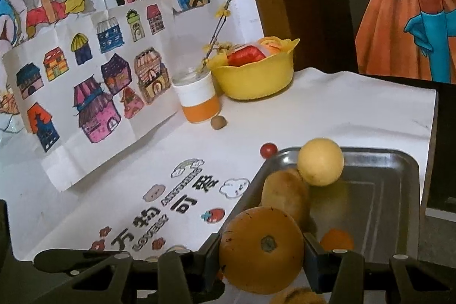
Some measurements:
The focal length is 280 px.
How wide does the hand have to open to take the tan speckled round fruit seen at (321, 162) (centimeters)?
About 5.4 centimeters.
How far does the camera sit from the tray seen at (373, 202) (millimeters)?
Looks like 294 millimeters.
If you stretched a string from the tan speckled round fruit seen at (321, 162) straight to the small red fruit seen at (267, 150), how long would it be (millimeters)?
I get 117 millimeters.
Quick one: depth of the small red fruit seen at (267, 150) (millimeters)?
I'd estimate 406 millimeters.
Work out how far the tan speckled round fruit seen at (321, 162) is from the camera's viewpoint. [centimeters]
I'd say 30.6 centimeters.
